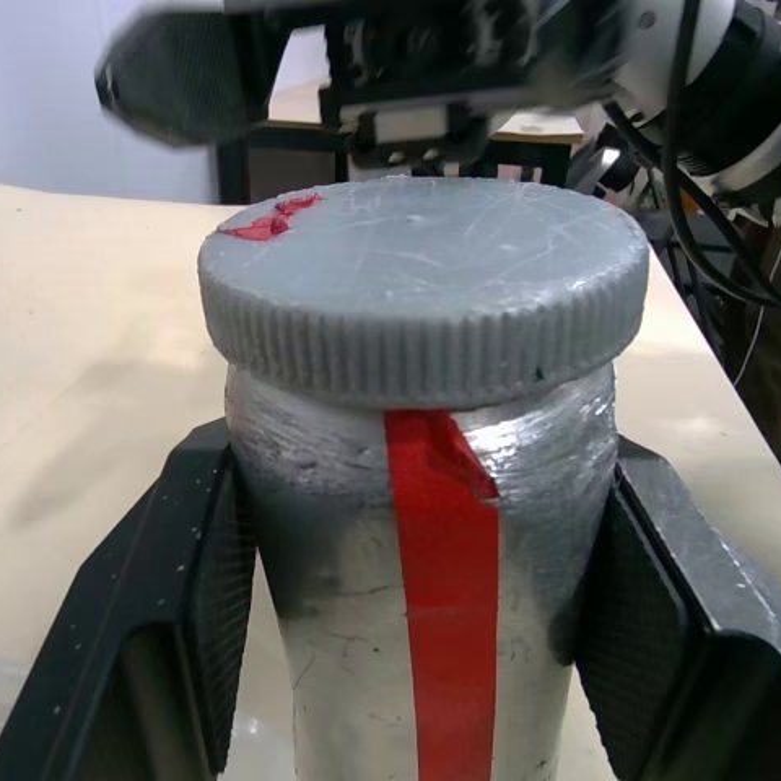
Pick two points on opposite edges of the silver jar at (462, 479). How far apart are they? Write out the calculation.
True size ≈ 4.1 cm
Endpoints: (243, 479), (609, 479)
Size in the image = 609 - 243 = 366 px
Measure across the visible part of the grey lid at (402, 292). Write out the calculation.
True size ≈ 4.5 cm
Endpoints: (202, 292), (643, 292)
Size in the image = 643 - 202 = 441 px
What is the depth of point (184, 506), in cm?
7.0
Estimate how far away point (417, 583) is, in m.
0.066
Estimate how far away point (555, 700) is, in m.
0.082
